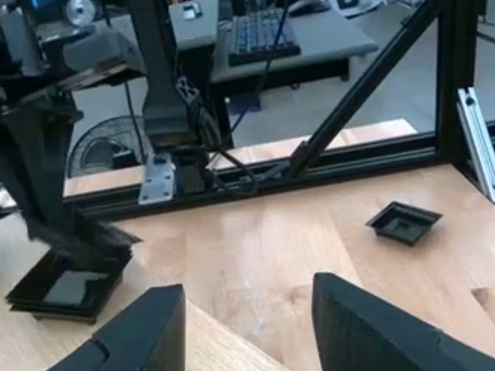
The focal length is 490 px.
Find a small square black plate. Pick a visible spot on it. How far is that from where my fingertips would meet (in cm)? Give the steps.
Where the fingertips would meet: at (243, 292), depth ≈ 11.0 cm
Small square black plate: at (402, 223), depth ≈ 56.0 cm
Ahead = object depth − fingertip depth = 56.0 − 11.0 = 45.0 cm
Right of the fingertips ≈ 22.5 cm
Down from the fingertips ≈ -0.1 cm
Distance = √(ahead² + right² + down²) = √(45.0² + 22.5² + (-0.1)²) = 50.3 cm
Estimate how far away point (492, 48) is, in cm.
316.5
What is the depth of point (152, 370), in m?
0.070
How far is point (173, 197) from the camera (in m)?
0.707
